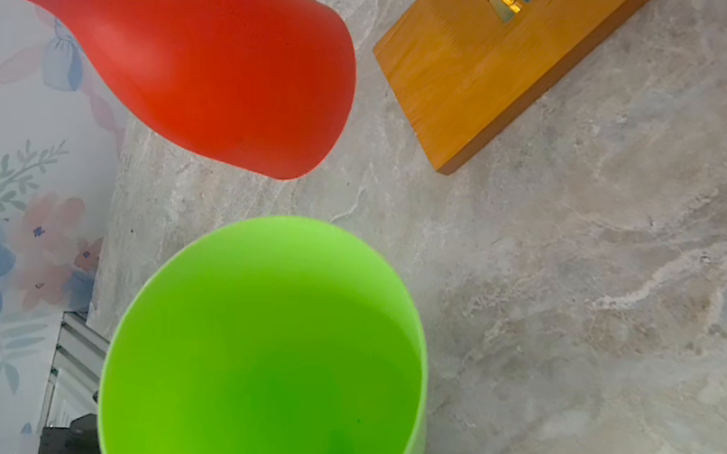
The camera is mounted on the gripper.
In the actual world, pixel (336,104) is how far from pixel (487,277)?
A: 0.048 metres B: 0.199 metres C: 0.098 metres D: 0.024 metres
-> B
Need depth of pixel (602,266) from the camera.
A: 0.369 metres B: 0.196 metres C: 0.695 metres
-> A
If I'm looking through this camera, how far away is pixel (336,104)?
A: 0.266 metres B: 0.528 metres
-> A
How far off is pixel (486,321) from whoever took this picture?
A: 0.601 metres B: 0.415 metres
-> B
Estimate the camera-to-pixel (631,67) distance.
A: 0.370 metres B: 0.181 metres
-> A
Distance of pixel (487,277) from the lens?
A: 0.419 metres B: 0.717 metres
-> A
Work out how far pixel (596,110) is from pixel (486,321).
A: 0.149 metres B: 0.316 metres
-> A
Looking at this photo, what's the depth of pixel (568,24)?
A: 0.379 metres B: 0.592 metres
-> A
